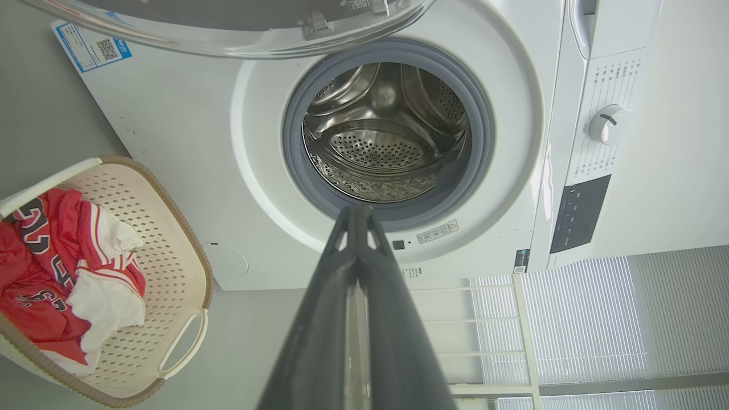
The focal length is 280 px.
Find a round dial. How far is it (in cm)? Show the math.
Pixel: (611, 121)
Opposite edges: (604, 144), (617, 105)
Apparent size = √((617 − 604)² + (144 − 105)²) = 41 px
Real size ≈ 5.6 cm
Depth = focal length × real size / apparent size = 280 × 5.6 / 41 = 38.2 cm
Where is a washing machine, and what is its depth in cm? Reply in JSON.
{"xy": [401, 107], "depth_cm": 80.9}
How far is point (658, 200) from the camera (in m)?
0.490
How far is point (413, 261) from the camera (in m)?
0.579
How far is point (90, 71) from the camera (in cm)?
42.2
